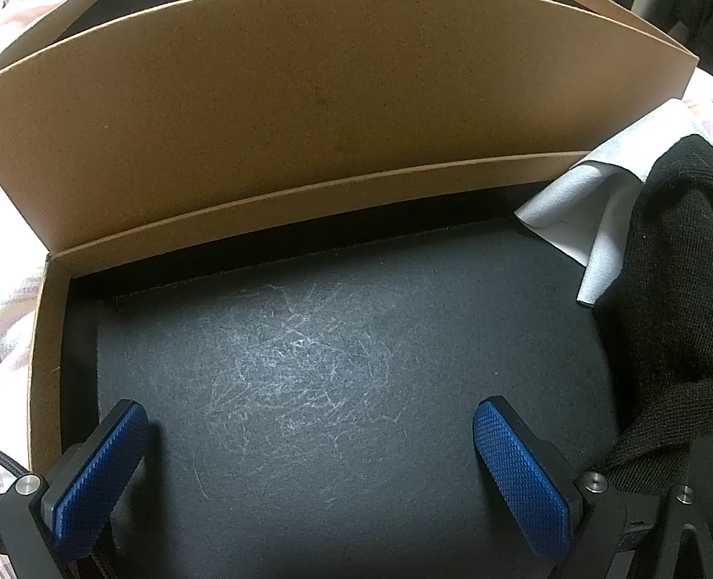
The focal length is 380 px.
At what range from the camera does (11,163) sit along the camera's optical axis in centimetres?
6.8

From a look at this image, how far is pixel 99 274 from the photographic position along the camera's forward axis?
0.400ft

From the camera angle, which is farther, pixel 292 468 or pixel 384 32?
pixel 292 468

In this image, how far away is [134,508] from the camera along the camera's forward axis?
9.4cm

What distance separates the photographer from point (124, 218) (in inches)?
4.07

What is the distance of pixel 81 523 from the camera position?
5.7 centimetres

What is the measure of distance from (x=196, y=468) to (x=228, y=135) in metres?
0.100

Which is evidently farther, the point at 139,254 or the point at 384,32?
the point at 139,254

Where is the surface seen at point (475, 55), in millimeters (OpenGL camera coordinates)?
(36, 67, -93)

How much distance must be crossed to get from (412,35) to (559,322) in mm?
112

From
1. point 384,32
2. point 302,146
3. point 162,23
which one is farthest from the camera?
point 302,146

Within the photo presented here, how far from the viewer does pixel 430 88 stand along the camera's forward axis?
0.330 feet

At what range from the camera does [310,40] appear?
7.7 cm

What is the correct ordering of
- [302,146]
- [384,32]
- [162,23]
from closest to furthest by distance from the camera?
[162,23] < [384,32] < [302,146]

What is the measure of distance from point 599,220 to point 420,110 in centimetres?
8.9

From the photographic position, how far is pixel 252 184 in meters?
0.113

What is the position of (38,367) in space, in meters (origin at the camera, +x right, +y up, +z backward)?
(-0.094, -0.024, -0.084)

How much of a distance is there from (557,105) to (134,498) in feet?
0.665

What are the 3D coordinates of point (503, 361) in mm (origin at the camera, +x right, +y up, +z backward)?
(52, -25, -126)

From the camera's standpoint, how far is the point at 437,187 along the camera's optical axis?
14.0cm

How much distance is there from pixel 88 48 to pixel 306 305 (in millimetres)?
103

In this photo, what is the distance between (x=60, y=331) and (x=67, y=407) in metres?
0.026

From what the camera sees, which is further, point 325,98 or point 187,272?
point 187,272
